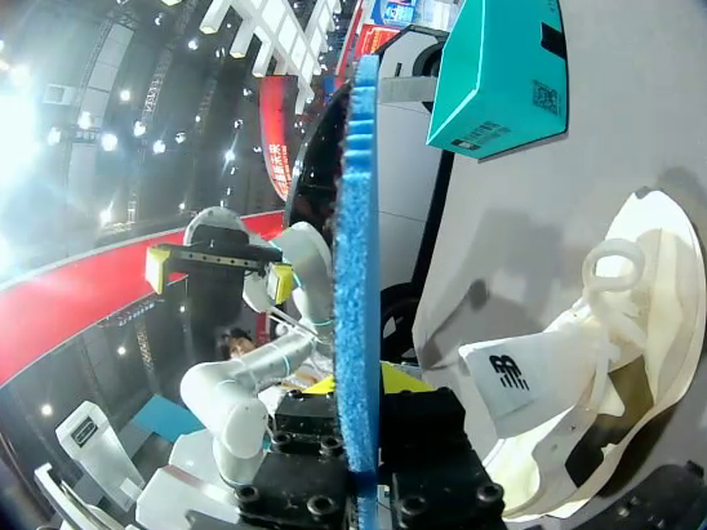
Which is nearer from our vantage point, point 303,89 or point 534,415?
point 534,415

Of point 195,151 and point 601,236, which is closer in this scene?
point 601,236

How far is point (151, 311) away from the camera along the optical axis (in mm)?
4058

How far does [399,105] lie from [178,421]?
379.1 cm

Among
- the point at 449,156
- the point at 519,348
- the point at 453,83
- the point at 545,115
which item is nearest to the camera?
the point at 519,348

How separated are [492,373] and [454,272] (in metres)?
0.595

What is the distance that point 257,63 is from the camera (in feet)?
14.621

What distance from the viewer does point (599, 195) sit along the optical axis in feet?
0.639

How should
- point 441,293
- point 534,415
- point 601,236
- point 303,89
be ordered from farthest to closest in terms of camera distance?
1. point 303,89
2. point 441,293
3. point 601,236
4. point 534,415

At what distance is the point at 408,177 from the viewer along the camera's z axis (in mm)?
2453

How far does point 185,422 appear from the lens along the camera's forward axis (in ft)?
6.498

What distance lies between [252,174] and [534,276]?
5705 mm

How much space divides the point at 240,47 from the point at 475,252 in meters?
6.364

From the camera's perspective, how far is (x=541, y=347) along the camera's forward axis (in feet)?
0.368

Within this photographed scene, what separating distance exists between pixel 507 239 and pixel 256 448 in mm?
624

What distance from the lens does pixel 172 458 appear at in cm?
46.1

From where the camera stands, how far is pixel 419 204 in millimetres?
2500

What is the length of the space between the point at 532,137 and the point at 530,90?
100 mm

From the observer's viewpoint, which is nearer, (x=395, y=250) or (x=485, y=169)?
(x=485, y=169)

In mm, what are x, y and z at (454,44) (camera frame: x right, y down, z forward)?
(237, -543, 473)

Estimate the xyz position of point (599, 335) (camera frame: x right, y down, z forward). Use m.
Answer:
(0.137, 0.040, 0.103)

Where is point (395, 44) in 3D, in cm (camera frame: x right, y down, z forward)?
(39.2, -228.6, 212.7)

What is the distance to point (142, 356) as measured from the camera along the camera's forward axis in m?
3.879
